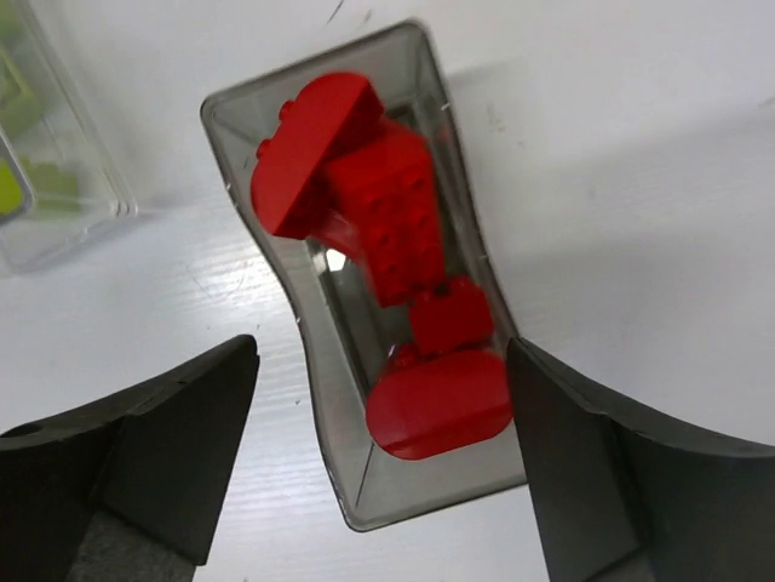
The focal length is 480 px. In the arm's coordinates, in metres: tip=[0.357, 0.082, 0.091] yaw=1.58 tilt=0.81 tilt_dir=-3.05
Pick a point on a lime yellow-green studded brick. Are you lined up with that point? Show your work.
Lime yellow-green studded brick: pixel (19, 106)
Where the gripper would land, going straight down: (400, 318)
Gap right in the picture ≈ -0.179 m
Gap up in the picture ≈ 0.100 m
Picture right, in the arm's axes = (cos(yaw), sin(yaw)) = (cos(1.58), sin(1.58)) = (-0.009, 1.000)
Picture up, in the arm's axes = (-sin(yaw), cos(yaw)) = (-1.000, -0.009)
Move = gap right × picture right + gap up × picture up = -0.179 × (-0.009, 1.000) + 0.100 × (-1.000, -0.009) = (-0.098, -0.180) m
Target = tip + move = (0.357, 0.082) + (-0.098, -0.180) = (0.259, -0.098) m
Length of the move = √((-0.098)² + (-0.180)²) = 0.205 m
Lined up (within 0.02 m)? 0.205 ≥ 0.02, so no
